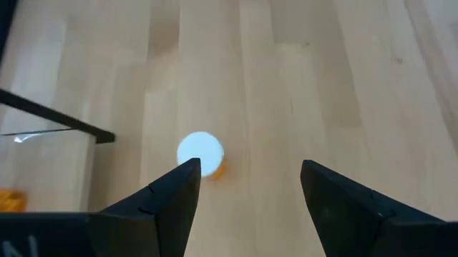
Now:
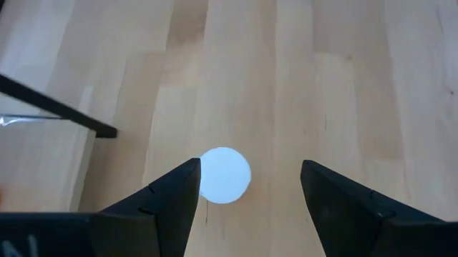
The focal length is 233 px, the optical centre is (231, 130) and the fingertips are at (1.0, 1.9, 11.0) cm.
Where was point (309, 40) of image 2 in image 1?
[270, 34]
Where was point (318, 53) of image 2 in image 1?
[278, 44]
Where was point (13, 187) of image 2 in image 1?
[33, 192]
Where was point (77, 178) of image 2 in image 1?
[84, 178]
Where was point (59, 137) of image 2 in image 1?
[66, 145]
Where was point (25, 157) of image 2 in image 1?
[40, 165]
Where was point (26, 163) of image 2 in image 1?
[42, 170]
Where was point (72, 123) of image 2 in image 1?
[76, 132]
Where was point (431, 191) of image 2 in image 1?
[389, 155]
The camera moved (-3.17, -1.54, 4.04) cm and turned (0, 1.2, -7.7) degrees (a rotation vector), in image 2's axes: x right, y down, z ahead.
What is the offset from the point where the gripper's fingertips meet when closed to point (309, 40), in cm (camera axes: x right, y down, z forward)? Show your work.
Match in image 1: (270, 34)
Lens distortion: small
Corrected for the turn = (270, 34) rotated by (0, -1.2, 7.7) degrees = (277, 40)
Shift in x = 277 - 309 = -32 px
Pixels from centre = 277 - 231 = 46 px
Depth = (focal length × move right - pixels from centre × move ahead) / shift = (233 × (-3.17) - 46 × 4.04) / (-32) = (-738.61 - 185.84) / (-32) = -924.45 / (-32) = 28.9 cm
Right of the camera ≈ 9.8 cm
Down from the camera ≈ -11.4 cm
Offset = (right, down, depth) - fingertips = (9.8, -11.4, 28.9) - (1.0, 1.9, 11.0) = (8.8, -13.3, 17.9) cm
Between the fingers? no
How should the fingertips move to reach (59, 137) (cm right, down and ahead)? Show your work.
Match in image 1: (66, 145)
Lens distortion: small
Corrected for the turn = (66, 145) rotated by (0, -1.2, 7.7) degrees = (58, 122)
Shift in y = 122 - 137 = -15 px
Pixels from centre = 122 - 130 = -8 px
Depth = (focal length × move down - pixels from centre × move ahead) / shift = (233 × (-1.54) - (-8) × 4.04) / (-15) = (-358.82 - (-32.32)) / (-15) = -326.5 / (-15) = 21.8 cm
Right of the camera ≈ -16.3 cm
Down from the camera ≈ 0.6 cm
Offset = (right, down, depth) - fingertips = (-16.3, 0.6, 21.8) - (1.0, 1.9, 11.0) = (-17.3, -1.3, 10.8) cm
Between the fingers? no
